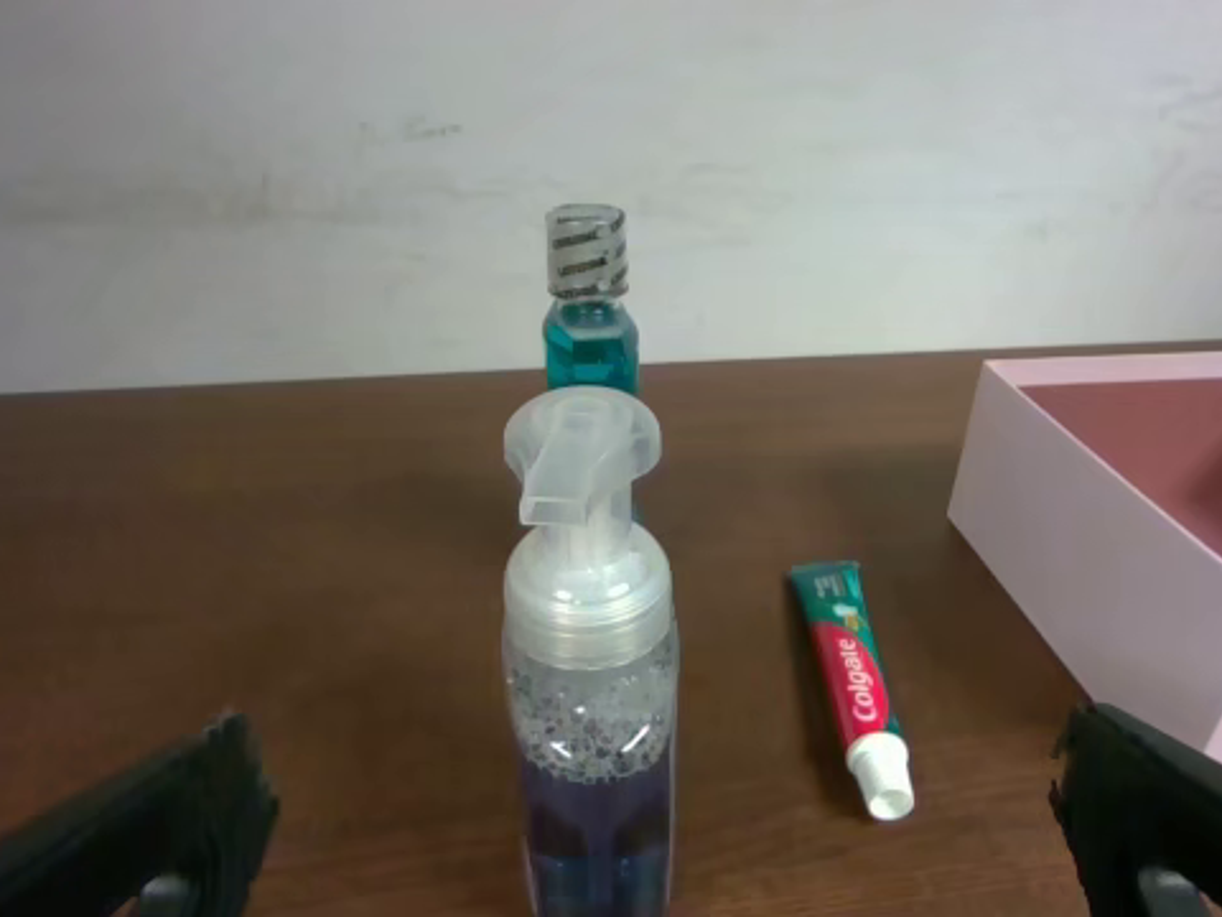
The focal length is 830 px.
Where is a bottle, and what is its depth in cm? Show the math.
Location: (586, 648)
Endpoints: (502, 652), (678, 652)
Apparent span = 678 - 502 = 176 px
Physical span ≈ 4.0 cm
Depth = focal length * physical span / apparent span = 830 * 4.0 / 176 = 18.9 cm
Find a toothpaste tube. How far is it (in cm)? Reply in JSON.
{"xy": [826, 582], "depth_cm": 37.4}
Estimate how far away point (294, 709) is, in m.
0.324
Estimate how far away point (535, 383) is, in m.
0.600
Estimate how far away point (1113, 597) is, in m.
0.328
